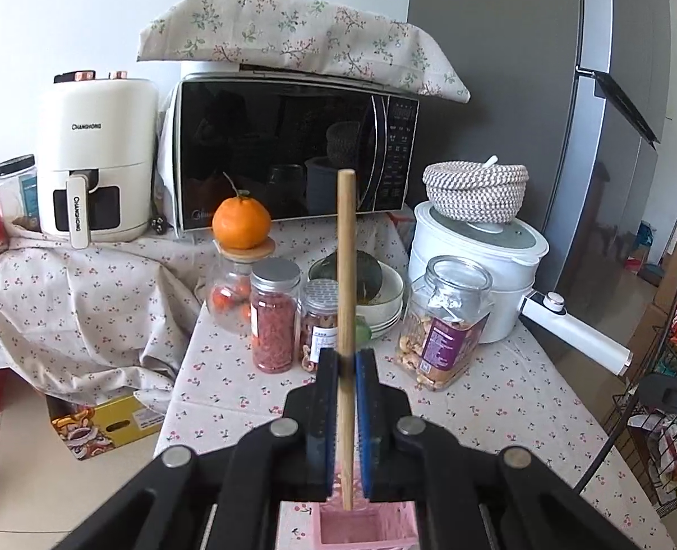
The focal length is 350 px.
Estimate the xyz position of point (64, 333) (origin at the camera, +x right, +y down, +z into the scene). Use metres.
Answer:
(-0.472, 0.102, 0.450)

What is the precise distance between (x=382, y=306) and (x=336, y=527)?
0.296m

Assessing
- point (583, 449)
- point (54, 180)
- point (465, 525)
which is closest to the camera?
point (465, 525)

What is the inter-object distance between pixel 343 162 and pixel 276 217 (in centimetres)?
15.4

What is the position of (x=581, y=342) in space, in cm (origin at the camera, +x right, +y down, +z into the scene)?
(35.7, 10.0, 41.0)

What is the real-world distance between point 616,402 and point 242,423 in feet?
2.397

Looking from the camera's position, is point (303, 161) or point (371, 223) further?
point (371, 223)

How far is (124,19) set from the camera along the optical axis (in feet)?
1.652

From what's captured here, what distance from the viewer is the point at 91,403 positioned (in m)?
0.508

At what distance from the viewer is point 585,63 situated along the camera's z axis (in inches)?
16.72

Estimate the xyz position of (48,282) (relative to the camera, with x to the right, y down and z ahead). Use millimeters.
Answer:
(-481, 13, 421)

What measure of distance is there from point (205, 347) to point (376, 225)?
1.508 feet

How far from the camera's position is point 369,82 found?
54.1 cm

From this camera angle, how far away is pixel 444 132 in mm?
774

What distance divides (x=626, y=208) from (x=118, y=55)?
1376 mm

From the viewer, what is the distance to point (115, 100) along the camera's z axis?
1.330 feet

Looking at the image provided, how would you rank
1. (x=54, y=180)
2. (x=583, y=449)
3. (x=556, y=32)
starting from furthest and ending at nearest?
1. (x=556, y=32)
2. (x=54, y=180)
3. (x=583, y=449)

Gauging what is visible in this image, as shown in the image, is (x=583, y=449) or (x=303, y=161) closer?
(x=583, y=449)

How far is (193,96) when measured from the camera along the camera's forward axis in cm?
41.8

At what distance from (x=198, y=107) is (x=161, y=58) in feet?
0.349

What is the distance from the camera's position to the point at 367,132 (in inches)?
23.03

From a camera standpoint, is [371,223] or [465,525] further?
[371,223]

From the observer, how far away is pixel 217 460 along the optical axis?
69 millimetres
